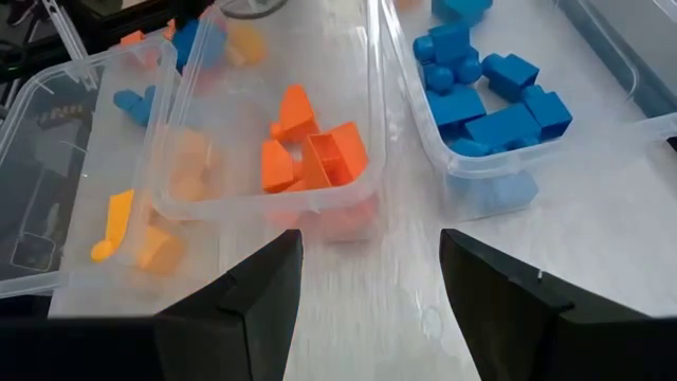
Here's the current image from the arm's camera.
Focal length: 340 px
gripper aperture needed for the small blue block seen at 450,35? Answer: 3.8 cm
Edge to edge, how wide is the blue brick seen at 511,73? Answer: 5.8 cm
Tell me the distance from the viewpoint to the small blue block seen at 450,35. Answer: 36.7 cm
Quick one: depth of the blue brick seen at 511,73? Answer: 38.0 cm
